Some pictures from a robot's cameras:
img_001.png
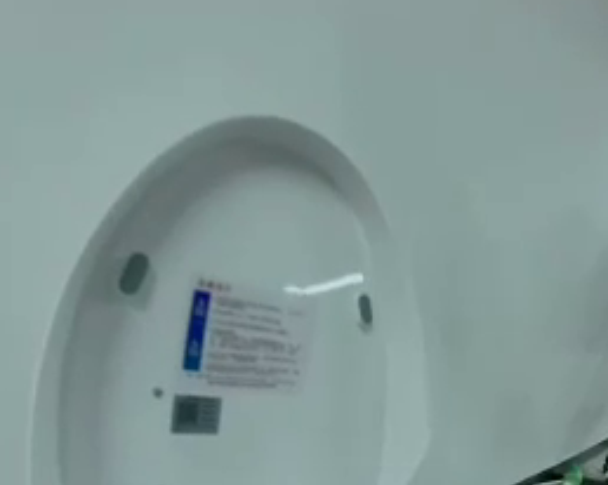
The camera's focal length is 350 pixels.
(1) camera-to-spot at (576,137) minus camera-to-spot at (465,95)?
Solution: Around 181 millimetres
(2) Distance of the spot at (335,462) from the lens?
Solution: Around 407 millimetres
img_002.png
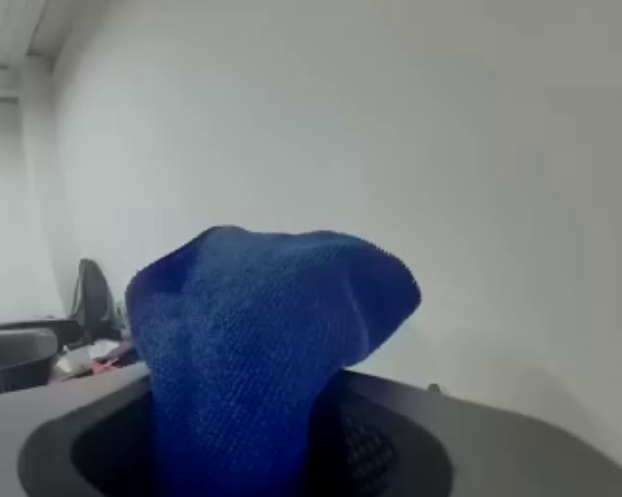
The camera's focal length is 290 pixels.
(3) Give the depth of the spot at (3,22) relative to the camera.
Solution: Around 723 millimetres
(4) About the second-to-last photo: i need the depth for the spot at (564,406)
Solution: Around 1016 millimetres
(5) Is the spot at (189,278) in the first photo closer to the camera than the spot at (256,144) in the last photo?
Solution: Yep
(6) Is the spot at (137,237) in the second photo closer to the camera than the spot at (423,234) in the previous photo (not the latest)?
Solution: Nope
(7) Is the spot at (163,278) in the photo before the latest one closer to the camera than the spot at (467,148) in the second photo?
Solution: Yep
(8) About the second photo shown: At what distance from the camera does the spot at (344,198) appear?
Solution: Around 588 millimetres
